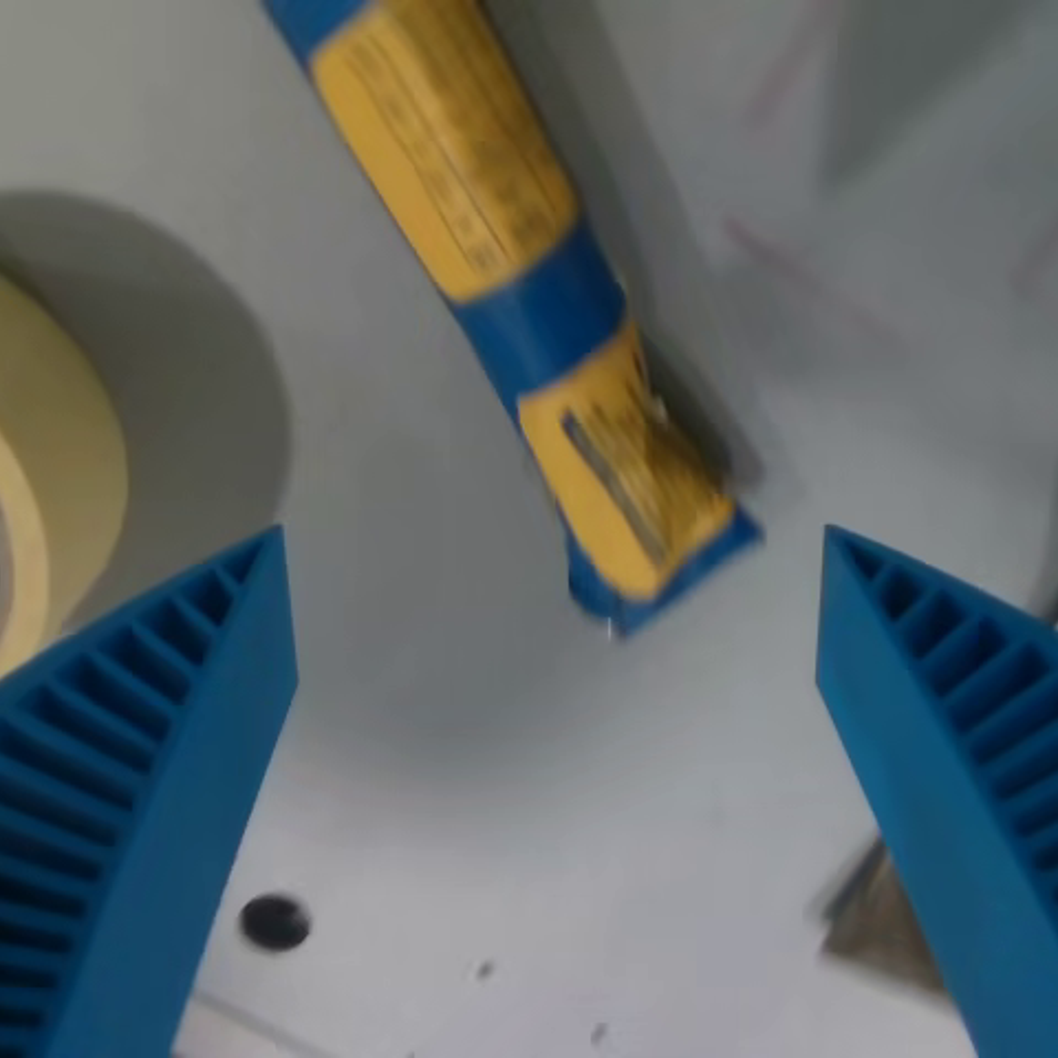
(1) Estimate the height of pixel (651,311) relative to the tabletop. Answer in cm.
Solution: 0.0 cm
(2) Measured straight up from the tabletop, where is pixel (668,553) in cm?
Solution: 2.8 cm
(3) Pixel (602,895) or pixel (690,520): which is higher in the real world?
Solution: pixel (690,520)
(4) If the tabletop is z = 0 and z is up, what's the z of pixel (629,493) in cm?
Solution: 3.1 cm
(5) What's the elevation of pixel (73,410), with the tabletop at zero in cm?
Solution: 1.9 cm
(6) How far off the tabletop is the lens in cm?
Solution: 27.5 cm
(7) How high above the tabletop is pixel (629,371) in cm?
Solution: 2.8 cm
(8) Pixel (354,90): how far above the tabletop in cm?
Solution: 2.8 cm
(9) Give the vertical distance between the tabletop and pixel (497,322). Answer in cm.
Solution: 3.1 cm
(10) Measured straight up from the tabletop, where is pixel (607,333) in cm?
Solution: 2.8 cm
